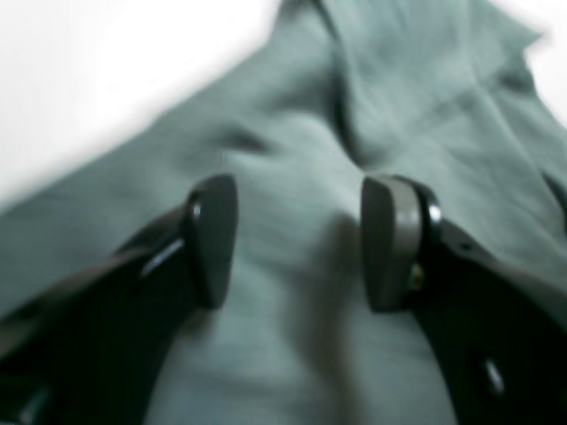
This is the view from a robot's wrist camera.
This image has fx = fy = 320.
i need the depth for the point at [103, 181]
0.139 m
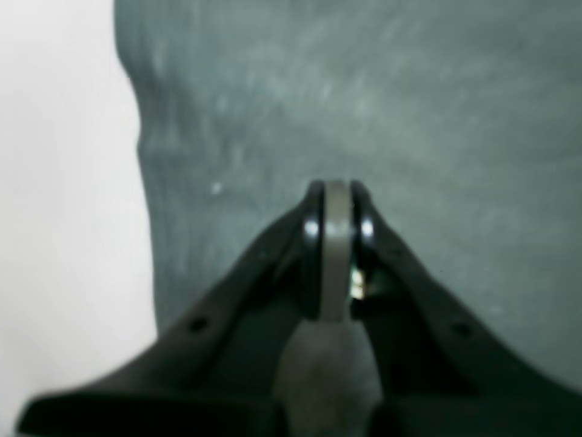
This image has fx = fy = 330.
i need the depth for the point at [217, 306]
0.070 m
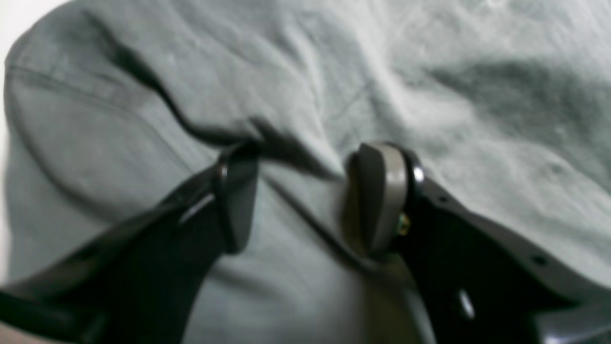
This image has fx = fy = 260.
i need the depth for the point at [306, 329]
0.106 m
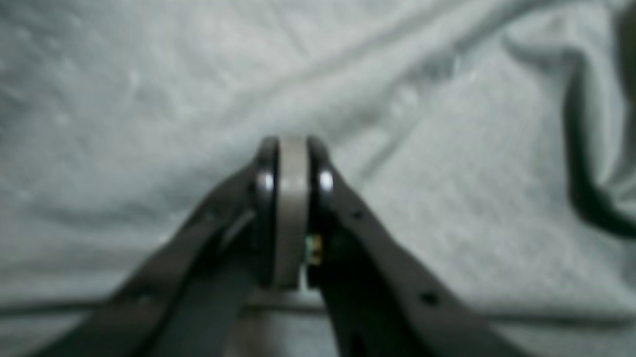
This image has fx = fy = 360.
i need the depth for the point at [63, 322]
0.135 m
